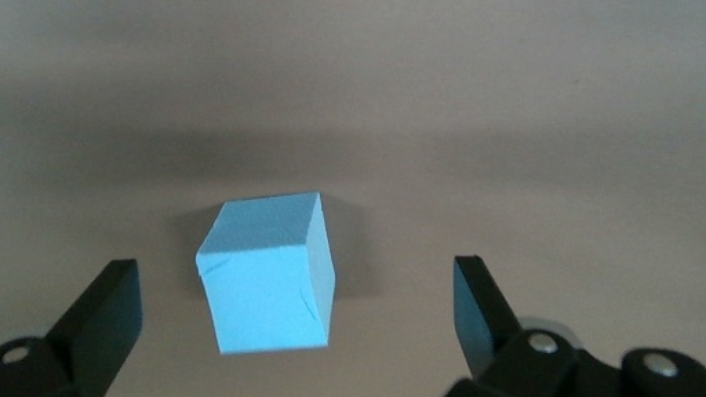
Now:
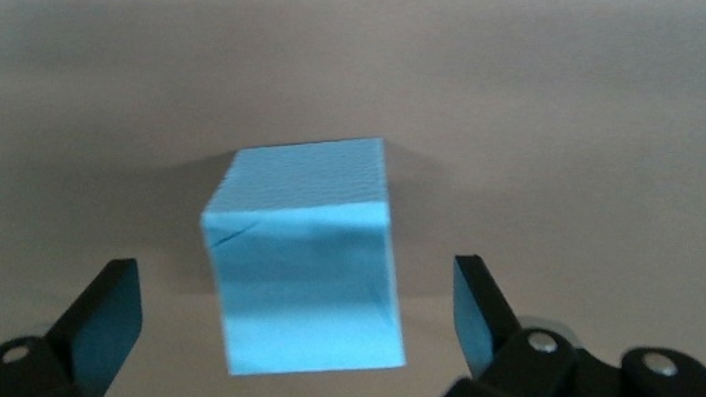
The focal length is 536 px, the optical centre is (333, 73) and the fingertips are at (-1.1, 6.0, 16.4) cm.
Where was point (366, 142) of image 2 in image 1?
[307, 196]
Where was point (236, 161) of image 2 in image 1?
[221, 213]
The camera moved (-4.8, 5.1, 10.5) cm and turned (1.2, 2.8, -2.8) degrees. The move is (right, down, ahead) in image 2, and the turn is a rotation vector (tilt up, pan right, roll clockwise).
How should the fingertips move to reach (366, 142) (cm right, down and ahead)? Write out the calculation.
Same point in image 1: (307, 196)
Lens distortion: small
With the camera's turn undone = (307, 196) rotated by (-1.2, -2.8, 2.8) degrees = (274, 206)
Parallax in x = 274 - 366 = -92 px
Pixels from centre = 274 - 333 = -59 px
Depth = (focal length * move right - pixels from centre * move ahead) / parallax = (536 * (-4.8) - (-59) * 10.5) / (-92) = (-2572.8 - (-619.5)) / (-92) = -1953.3 / (-92) = 21.2 cm
Right of the camera = (x - centre x) * depth / focal length = (366 - 333) * 21.2 / 536 = 1.3 cm
Down from the camera = (y - centre y) * depth / focal length = (142 - 73) * 21.2 / 536 = 2.7 cm
Offset = (right, down, depth) - fingertips = (1.3, 2.7, 21.2) - (-1.1, 6.0, 16.4) = (2.4, -3.3, 4.8) cm
Would the fingertips close on that exact spot? no
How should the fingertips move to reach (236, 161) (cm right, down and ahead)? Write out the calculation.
Same point in image 1: (221, 213)
Lens distortion: small
With the camera's turn undone = (221, 213) rotated by (-1.2, -2.8, 2.8) degrees = (186, 220)
Parallax in y = 220 - 161 = 59 px
Pixels from centre = 220 - 73 = 147 px
Depth = (focal length * move down - pixels from centre * move ahead) / parallax = (536 * 5.1 - 147 * 10.5) / 59 = (2733.6 - 1543.5) / 59 = 1190.1 / 59 = 20.2 cm
Right of the camera = (x - centre x) * depth / focal length = (236 - 333) * 20.2 / 536 = -3.7 cm
Down from the camera = (y - centre y) * depth / focal length = (161 - 73) * 20.2 / 536 = 3.3 cm
Offset = (right, down, depth) - fingertips = (-3.7, 3.3, 20.2) - (-1.1, 6.0, 16.4) = (-2.6, -2.7, 3.8) cm
Would the fingertips close on that exact spot? no
